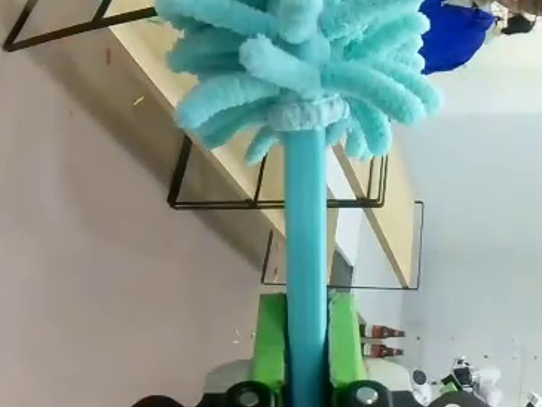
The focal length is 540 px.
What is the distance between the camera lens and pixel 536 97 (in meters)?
2.190

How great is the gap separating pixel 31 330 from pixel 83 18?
42.3cm

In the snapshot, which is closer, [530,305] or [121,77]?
[121,77]

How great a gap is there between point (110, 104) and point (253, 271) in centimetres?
55.5

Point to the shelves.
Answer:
(229, 150)

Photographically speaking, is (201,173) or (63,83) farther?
(201,173)

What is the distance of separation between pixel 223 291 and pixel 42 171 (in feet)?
1.700

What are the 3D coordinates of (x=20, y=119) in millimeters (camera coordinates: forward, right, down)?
(601, -305, -99)

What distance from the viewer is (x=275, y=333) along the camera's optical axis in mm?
130

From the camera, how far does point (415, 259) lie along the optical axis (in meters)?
1.144

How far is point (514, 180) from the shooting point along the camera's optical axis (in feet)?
9.010

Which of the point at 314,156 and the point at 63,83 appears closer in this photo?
the point at 314,156

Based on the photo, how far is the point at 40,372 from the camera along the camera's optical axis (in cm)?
62.7

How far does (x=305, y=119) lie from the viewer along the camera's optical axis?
4.61 inches

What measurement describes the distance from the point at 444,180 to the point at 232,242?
219.4cm

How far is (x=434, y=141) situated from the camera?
2.679 m

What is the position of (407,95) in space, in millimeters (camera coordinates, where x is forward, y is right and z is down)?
(116, 30, -24)

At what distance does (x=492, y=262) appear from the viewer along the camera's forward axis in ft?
11.882
